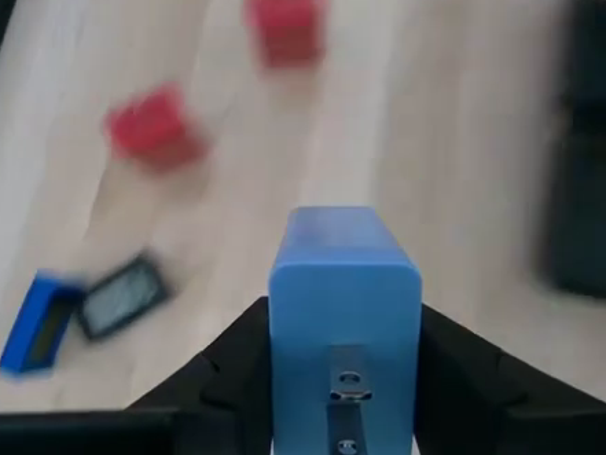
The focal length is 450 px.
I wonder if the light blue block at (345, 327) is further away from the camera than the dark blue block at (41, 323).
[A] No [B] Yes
A
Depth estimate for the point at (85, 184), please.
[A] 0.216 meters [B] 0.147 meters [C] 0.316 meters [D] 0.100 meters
C
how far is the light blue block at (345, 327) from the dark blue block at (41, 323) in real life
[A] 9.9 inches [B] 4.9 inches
A
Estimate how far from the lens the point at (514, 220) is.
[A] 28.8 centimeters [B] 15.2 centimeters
A
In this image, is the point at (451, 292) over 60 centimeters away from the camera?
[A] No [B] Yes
A
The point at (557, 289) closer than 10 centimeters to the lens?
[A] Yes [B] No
B
